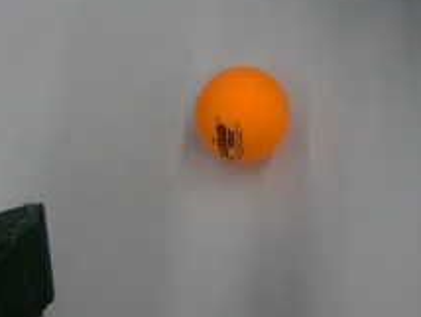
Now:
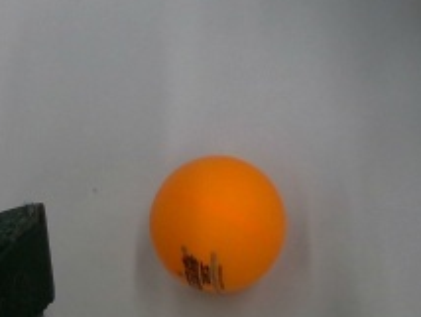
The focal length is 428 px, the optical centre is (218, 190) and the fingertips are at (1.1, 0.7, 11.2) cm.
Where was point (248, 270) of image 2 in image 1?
[262, 142]
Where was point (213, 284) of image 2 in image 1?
[235, 148]
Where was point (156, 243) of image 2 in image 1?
[198, 120]
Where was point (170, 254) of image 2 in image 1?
[207, 126]
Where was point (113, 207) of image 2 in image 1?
[166, 112]
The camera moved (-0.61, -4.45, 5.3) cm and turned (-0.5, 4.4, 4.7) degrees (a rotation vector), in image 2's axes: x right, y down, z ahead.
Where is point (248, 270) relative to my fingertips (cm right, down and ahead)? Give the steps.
In image 1: (262, 142)
Lens distortion: small
Without the rotation = (262, 142) rotated by (0.5, -4.4, -4.7) degrees = (225, 136)
Disparity in y = 136 - 270 = -134 px
Pixels from centre = 136 - 190 = -54 px
Depth = (focal length × move down - pixels from centre × move ahead) / disparity = (428 × (-4.45) - (-54) × 5.3) / (-134) = (-1904.6 - (-286.2)) / (-134) = -1618.4 / (-134) = 12.1 cm
Right of the camera = (x - centre x) × depth / focal length = (248 - 218) × 12.1 / 428 = 0.8 cm
Down from the camera = (y - centre y) × depth / focal length = (270 - 190) × 12.1 / 428 = 2.3 cm
Offset = (right, down, depth) - fingertips = (0.8, 2.3, 12.1) - (1.1, 0.7, 11.2) = (-0.3, 1.6, 0.9) cm
Would closing now pinch that exact spot? maybe
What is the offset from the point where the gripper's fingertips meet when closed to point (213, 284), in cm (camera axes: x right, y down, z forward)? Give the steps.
In image 1: (235, 148)
Lens distortion: small
Without the rotation = (235, 148) rotated by (0.5, -4.4, -4.7) degrees = (198, 144)
Disparity in y = 144 - 284 = -140 px
Pixels from centre = 144 - 190 = -46 px
Depth = (focal length × move down - pixels from centre × move ahead) / disparity = (428 × (-4.45) - (-46) × 5.3) / (-140) = (-1904.6 - (-243.8)) / (-140) = -1660.8 / (-140) = 11.9 cm
Right of the camera = (x - centre x) × depth / focal length = (213 - 218) × 11.9 / 428 = -0.1 cm
Down from the camera = (y - centre y) × depth / focal length = (284 - 190) × 11.9 / 428 = 2.6 cm
Offset = (right, down, depth) - fingertips = (-0.1, 2.6, 11.9) - (1.1, 0.7, 11.2) = (-1.2, 1.9, 0.7) cm
Would closing now pinch that exact spot? no
